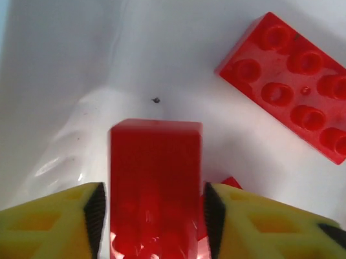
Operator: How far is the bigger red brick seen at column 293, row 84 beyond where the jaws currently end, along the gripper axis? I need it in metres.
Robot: Something like 0.03 metres.
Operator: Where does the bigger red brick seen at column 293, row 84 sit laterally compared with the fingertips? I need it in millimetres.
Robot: Roughly 56 millimetres right for the bigger red brick seen at column 293, row 84.
